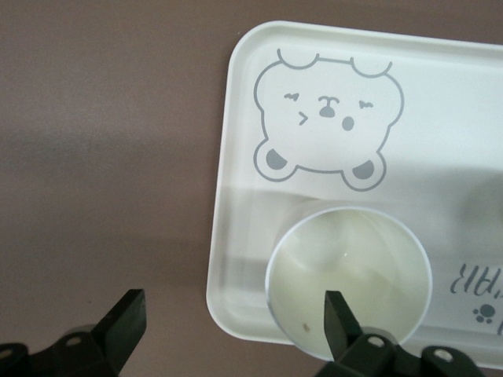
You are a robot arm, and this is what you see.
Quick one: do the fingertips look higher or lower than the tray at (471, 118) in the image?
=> lower
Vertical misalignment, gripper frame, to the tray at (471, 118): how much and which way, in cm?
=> up by 10.9
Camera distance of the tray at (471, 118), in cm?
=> 20.9
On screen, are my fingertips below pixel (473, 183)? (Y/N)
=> Y
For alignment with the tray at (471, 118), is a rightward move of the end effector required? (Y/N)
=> Y
